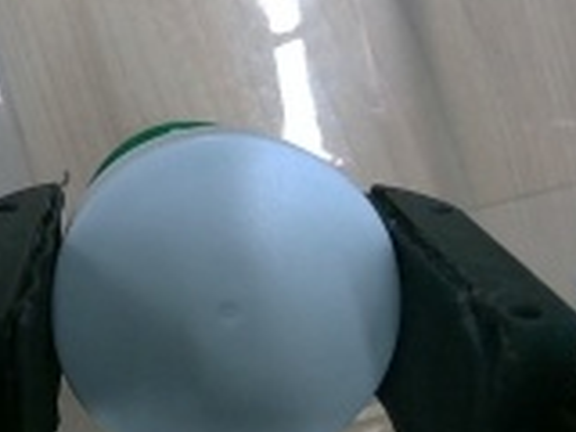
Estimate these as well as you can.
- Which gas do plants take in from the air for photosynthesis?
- Carbon dioxide
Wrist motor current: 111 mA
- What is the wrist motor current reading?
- 111 mA
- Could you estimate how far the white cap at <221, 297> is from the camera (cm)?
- 8.2 cm.
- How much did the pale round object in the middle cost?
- I can't tell its price from the photo.
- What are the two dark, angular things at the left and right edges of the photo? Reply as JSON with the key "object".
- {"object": "gripper fingers"}
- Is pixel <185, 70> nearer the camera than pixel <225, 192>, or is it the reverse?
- The nearer one is pixel <225, 192>.
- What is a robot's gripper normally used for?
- Grasping and holding things
